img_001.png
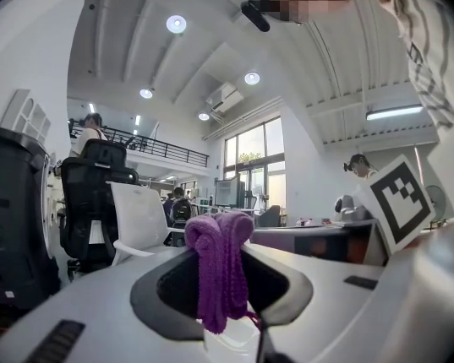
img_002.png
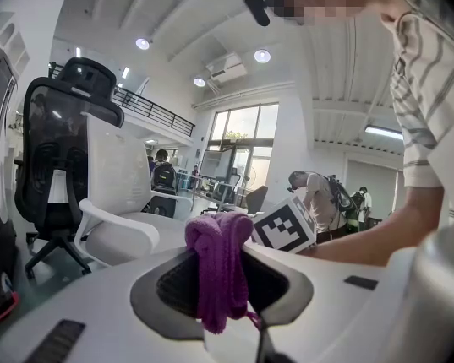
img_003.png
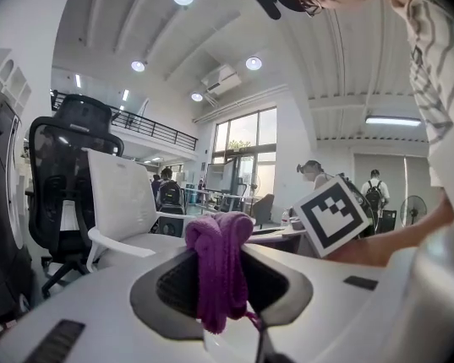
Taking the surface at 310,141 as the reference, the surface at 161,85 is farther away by 5.2 feet.
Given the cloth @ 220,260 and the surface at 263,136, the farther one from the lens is the surface at 263,136.
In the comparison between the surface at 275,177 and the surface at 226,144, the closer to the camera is the surface at 275,177.
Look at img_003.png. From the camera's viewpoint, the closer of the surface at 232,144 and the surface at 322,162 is the surface at 322,162.
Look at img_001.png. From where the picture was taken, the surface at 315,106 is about 6.3 feet away.
